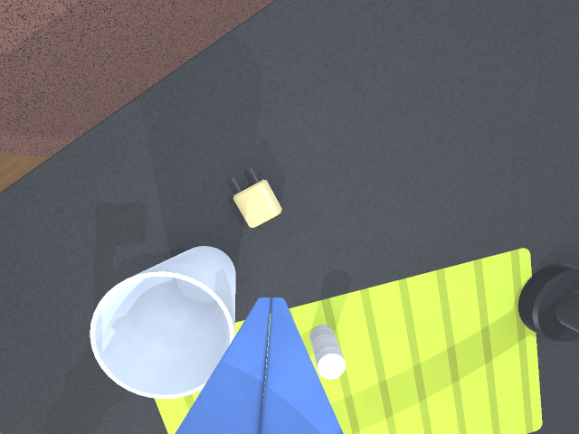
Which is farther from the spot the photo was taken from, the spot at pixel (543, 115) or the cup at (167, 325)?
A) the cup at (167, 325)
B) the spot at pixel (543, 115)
B
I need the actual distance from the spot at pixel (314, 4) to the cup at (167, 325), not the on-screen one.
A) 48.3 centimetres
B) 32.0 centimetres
B
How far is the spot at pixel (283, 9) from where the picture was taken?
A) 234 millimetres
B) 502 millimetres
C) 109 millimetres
A
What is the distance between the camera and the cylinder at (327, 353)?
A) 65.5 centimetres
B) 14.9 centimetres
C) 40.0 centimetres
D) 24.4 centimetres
D
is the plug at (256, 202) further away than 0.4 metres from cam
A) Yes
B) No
B
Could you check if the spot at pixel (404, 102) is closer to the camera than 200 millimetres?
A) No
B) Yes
A
